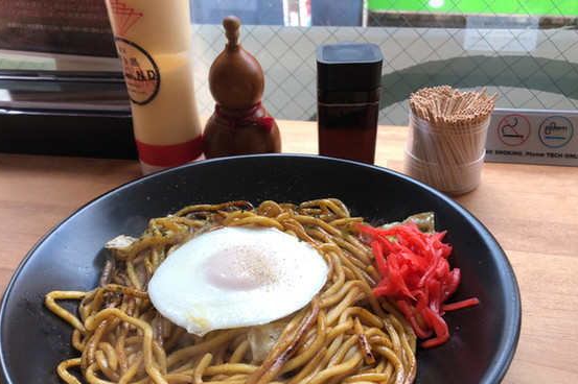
What's the camera's distance to the amber spice container located at (x=238, y=102) (cm)?
57.0 centimeters.

Okay, the fried egg located at (x=236, y=279) versus the no smoking sign located at (x=539, y=137): which one's closer to the camera?
The fried egg.

Is the camera closer to the shaker black lid located at (x=348, y=67) than to the spot at (x=48, y=70)? Return a boolean.
True

How far away does the black spice shaker located at (x=348, y=100) sit from the point where this was shot (cm)?
55.8 centimeters.

The spot at (x=362, y=243) — depth (cm)?
50.7 centimeters.

